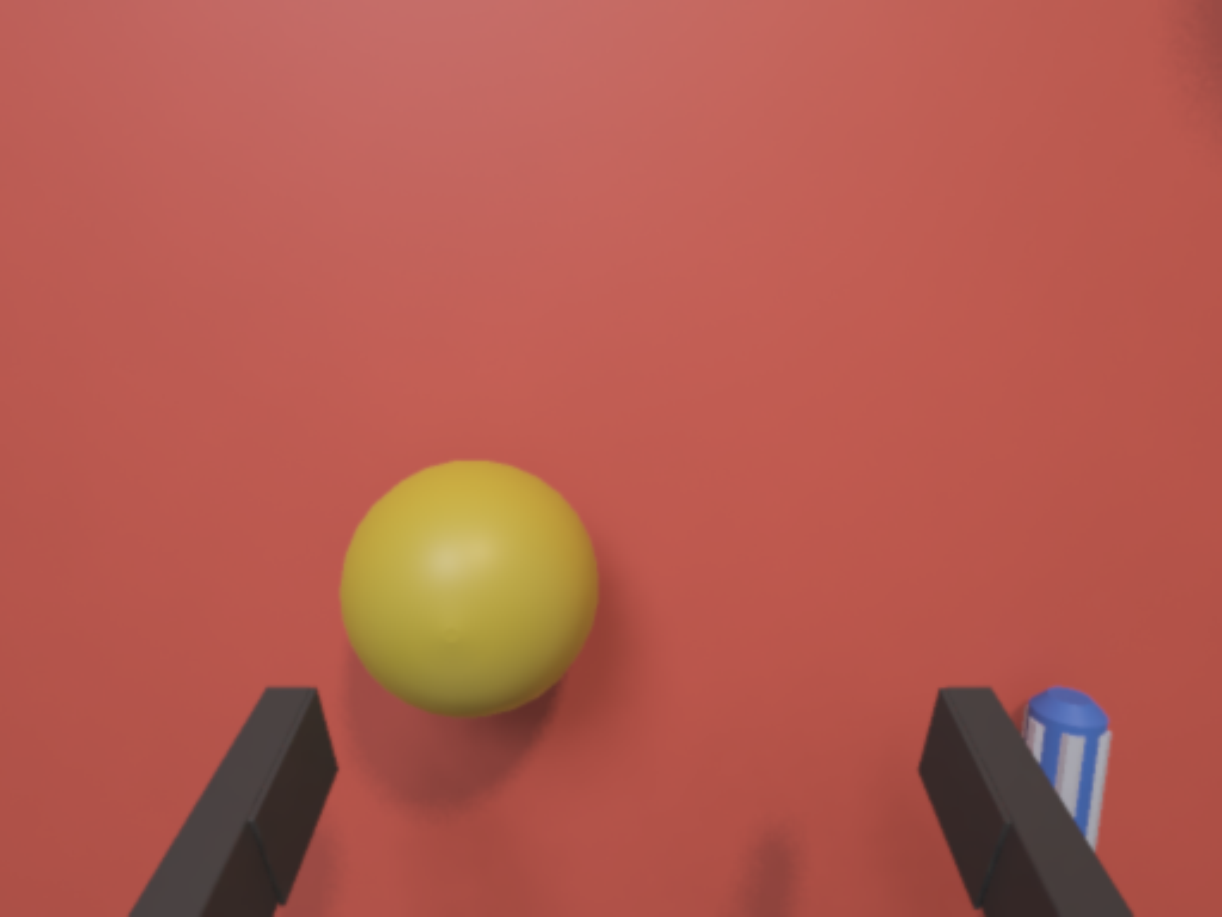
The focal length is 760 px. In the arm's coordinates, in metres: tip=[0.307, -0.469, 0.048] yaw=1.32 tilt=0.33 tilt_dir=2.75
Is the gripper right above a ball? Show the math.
Ball: at (468, 588)
Going straight down, the gripper lands at: (615, 617)
Offset right in the picture: about -0.022 m
Offset up in the picture: about 0.021 m
Picture right, in the arm's axes = (cos(yaw), sin(yaw)) = (cos(1.32), sin(1.32)) = (0.248, 0.969)
Picture up, in the arm's axes = (-sin(yaw), cos(yaw)) = (-0.969, 0.248)
Move = offset right * picture right + offset up * picture up = -0.022 * (0.248, 0.969) + 0.021 * (-0.969, 0.248) = (-0.026, -0.016) m
Target = tip + move = (0.307, -0.469) + (-0.026, -0.016) = (0.281, -0.485) m
Length of the move = sqrt((-0.026)^2 + (-0.016)^2) = 0.031 m
Lined up (within 0.02 m)? 0.031 >= 0.02, so no
